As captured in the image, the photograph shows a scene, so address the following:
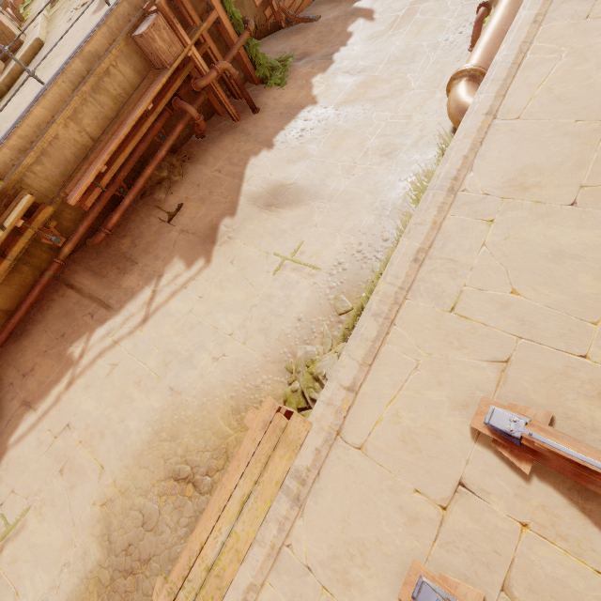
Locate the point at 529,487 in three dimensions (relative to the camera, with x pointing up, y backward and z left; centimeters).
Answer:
(-143, -230, -175)

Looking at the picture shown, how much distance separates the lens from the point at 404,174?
17.7ft

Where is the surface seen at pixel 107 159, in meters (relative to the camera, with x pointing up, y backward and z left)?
(2.74, -5.82, 3.74)

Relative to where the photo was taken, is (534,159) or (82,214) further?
(82,214)

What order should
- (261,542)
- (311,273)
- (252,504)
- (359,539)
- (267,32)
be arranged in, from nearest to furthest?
(359,539)
(261,542)
(252,504)
(311,273)
(267,32)

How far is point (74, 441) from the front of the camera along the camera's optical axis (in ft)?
15.4

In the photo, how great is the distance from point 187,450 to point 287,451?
1.75 m

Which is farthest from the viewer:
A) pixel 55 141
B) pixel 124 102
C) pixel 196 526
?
pixel 124 102

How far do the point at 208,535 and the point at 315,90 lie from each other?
9.23m

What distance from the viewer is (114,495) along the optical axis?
412cm

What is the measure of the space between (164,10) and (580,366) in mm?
8510

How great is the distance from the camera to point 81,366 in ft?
17.6

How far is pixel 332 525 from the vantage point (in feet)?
8.96

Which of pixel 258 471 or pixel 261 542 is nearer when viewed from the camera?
pixel 261 542

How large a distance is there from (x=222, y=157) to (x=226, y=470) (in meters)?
6.80

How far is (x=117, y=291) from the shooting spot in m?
6.20

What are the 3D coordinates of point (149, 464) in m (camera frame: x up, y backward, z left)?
(-2.27, -4.16, 2.08)

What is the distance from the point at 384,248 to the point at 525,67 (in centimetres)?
276

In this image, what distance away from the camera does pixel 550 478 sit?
227cm

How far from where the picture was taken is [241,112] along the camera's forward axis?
25.9 feet

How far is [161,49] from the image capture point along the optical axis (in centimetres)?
597

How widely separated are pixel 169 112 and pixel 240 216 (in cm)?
314

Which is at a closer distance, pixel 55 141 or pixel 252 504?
pixel 252 504
